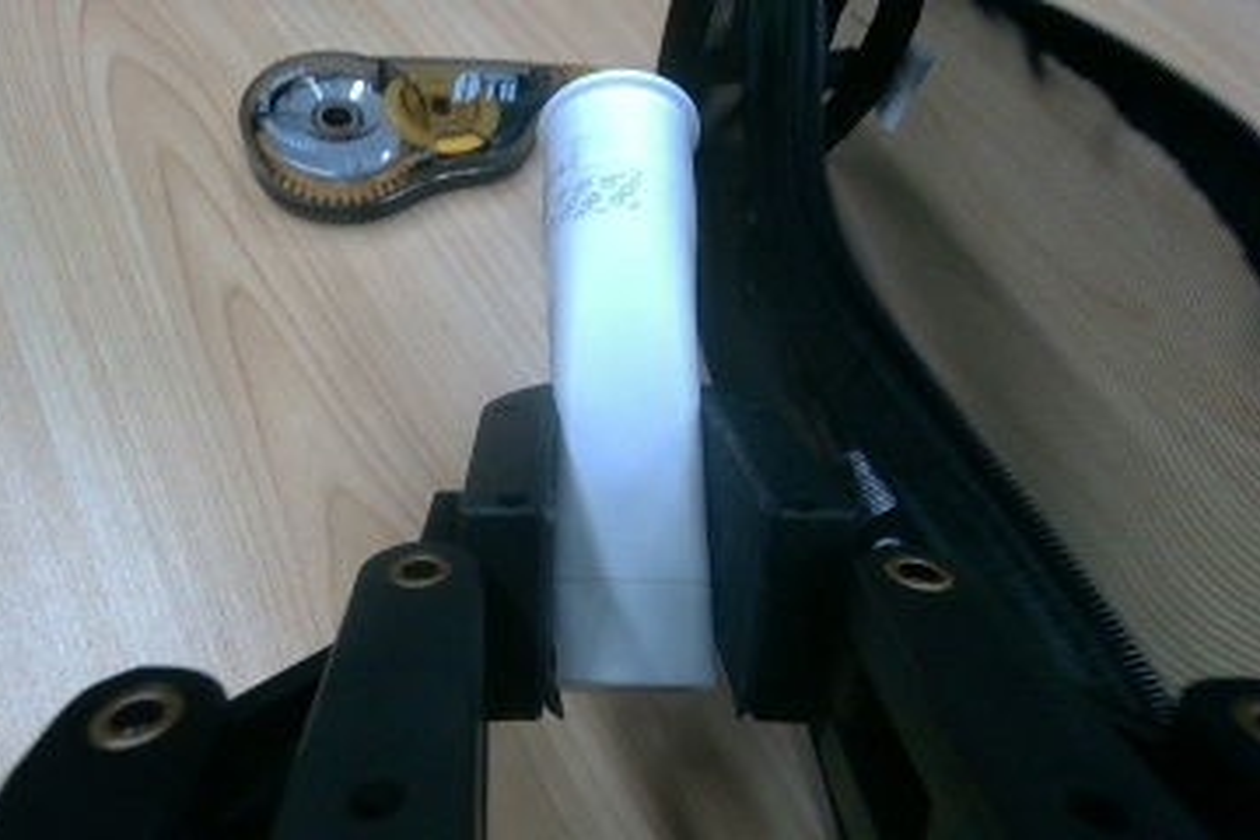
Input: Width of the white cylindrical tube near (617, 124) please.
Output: 20 mm
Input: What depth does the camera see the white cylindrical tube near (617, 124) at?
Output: 117 mm
